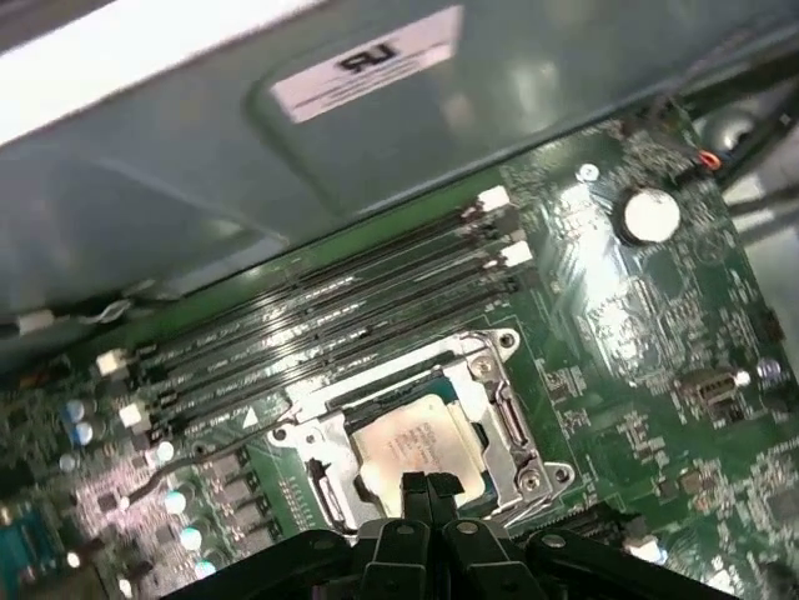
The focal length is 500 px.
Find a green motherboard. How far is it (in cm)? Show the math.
Location: (147, 469)
Opposite edges: (54, 358), (785, 360)
Span in pixels = √((785 - 54)² + (360 - 358)²) = 731 px
Actual span ≈ 28.3 cm
Distance from the camera = focal length · actual span / span in pixels = 500 · 28.3 / 731 = 19.4 cm
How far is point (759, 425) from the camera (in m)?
0.19
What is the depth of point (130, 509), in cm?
19.4
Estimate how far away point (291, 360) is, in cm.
19.0
